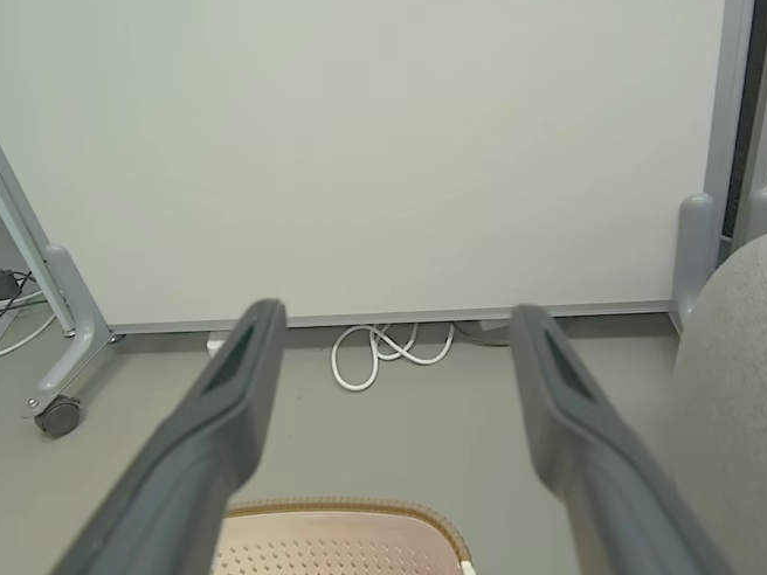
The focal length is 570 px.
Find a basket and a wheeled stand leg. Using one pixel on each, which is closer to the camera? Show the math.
Basket: pixel (299, 544), depth ≈ 53.3 cm
Wheeled stand leg: pixel (50, 409), depth ≈ 85.8 cm
Depths: 53.3 < 85.8
Closer: basket
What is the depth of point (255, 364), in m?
0.091
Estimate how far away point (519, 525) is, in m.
0.635
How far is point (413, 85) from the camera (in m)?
0.682
